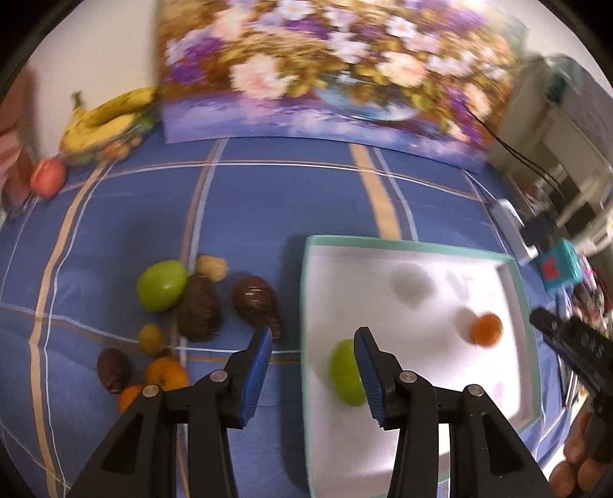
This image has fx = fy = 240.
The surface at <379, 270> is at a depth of 9.0 inches.
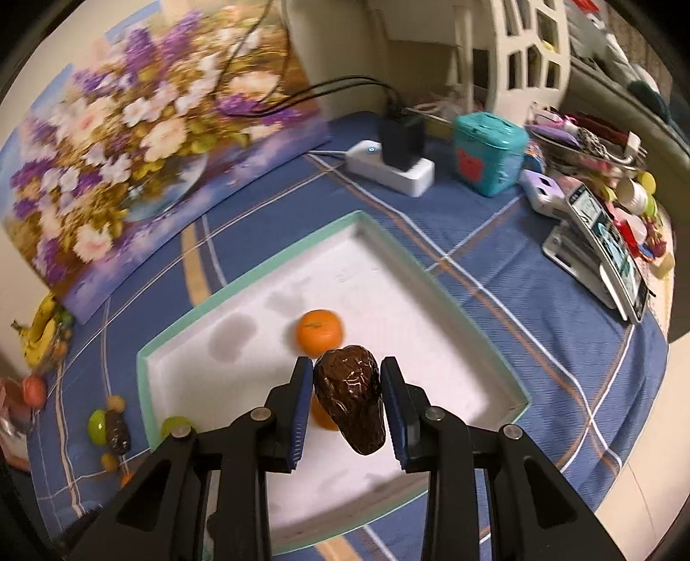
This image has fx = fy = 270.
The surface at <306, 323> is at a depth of 7.8 inches.
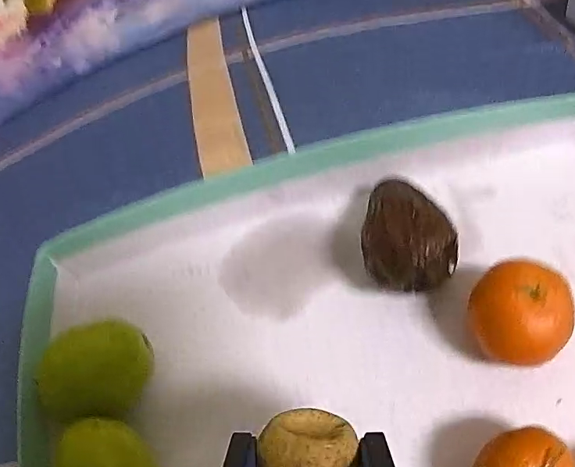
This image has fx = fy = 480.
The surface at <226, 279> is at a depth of 8.2 inches.
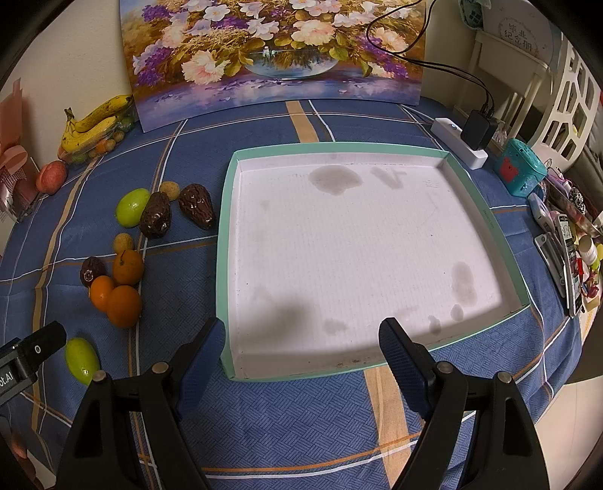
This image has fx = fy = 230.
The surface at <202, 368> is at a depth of 3.1 inches.
